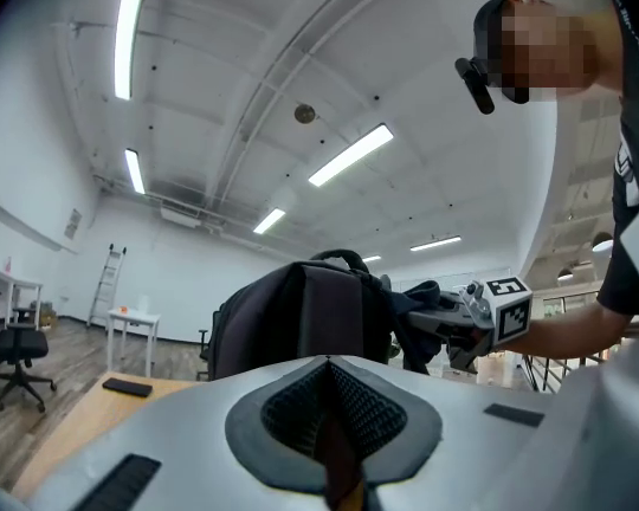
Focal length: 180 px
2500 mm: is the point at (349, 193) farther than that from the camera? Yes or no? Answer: yes
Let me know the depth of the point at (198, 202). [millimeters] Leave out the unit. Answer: 3973
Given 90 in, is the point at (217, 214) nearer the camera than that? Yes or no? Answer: no
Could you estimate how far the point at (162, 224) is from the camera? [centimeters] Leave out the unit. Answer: 365
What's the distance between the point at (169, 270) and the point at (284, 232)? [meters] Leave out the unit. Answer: 3.21
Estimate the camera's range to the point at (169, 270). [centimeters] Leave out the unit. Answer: 355
